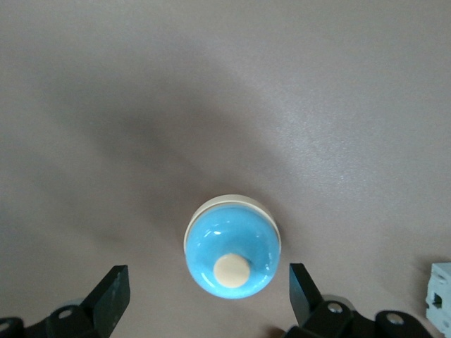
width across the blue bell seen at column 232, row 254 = 5.7 cm
